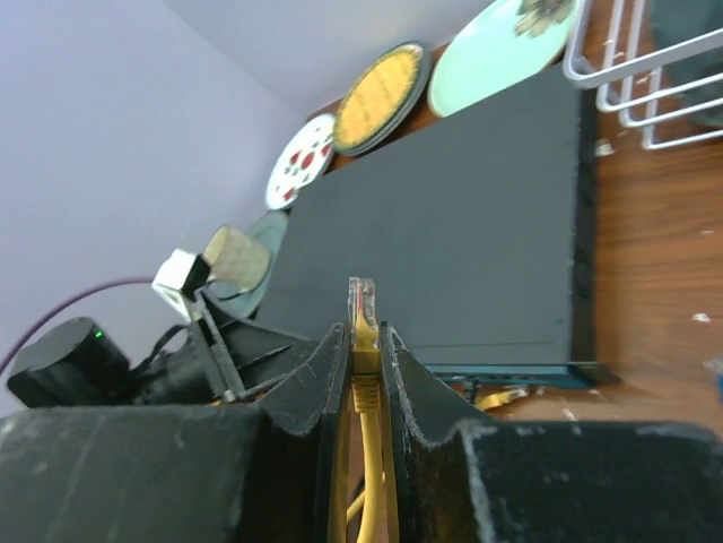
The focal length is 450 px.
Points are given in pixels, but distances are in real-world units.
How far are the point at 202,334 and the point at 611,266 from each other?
0.324 meters

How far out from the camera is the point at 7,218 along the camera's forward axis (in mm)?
639

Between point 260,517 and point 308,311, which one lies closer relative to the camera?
point 260,517

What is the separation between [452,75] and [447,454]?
2.024 feet

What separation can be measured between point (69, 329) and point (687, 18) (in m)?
0.460

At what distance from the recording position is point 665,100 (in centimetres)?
33.2

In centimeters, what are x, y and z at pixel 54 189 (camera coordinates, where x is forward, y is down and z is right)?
(67.7, -13.7, -48.7)

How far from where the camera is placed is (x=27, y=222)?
25.74 inches

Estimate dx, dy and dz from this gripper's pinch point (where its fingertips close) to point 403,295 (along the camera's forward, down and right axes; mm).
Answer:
(271, -2, 33)

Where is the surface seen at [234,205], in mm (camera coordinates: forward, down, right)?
(868, -143, -266)

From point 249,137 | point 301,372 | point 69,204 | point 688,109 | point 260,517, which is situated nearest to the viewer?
point 260,517

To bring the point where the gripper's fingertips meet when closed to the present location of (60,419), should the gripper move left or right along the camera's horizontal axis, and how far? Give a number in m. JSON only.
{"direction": "left", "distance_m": 0.022}

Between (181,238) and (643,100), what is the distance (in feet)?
2.409

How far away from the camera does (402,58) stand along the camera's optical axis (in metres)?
0.670

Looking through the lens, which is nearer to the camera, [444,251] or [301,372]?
[301,372]

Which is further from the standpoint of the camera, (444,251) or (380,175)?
(380,175)

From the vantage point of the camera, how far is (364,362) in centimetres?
12.2

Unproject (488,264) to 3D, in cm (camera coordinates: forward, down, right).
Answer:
(36.2, -1.2, 9.6)

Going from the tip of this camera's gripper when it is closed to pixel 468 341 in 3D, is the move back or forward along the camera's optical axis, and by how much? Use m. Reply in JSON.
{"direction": "forward", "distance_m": 0.195}

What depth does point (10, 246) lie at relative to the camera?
64.1 cm

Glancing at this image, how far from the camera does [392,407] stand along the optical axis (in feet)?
0.257

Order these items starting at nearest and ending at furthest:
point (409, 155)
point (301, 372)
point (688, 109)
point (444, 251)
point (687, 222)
1. point (301, 372)
2. point (688, 109)
3. point (687, 222)
4. point (444, 251)
5. point (409, 155)

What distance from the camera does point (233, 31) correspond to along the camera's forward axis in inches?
31.15

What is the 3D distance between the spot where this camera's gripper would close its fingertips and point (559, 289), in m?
0.206

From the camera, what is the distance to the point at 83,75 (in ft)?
2.304

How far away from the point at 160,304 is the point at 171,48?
46.1 centimetres

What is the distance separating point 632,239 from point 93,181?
758 millimetres
